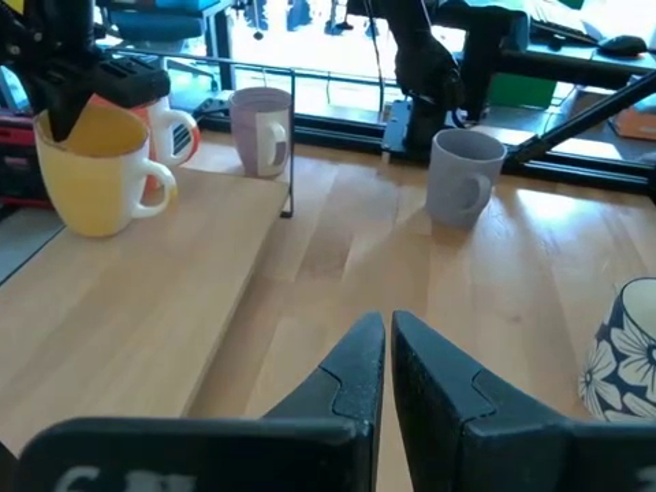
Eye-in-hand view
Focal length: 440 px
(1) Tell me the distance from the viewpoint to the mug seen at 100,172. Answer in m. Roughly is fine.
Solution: Approx. 0.38 m.
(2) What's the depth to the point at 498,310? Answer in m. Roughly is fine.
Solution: Approx. 0.45 m.
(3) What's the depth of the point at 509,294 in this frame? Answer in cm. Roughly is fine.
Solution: Approx. 47 cm.
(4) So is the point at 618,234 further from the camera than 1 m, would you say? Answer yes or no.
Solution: No.
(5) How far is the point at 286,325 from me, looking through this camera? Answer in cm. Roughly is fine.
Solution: Approx. 42 cm.
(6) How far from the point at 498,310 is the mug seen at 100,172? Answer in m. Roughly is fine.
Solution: Approx. 0.40 m.
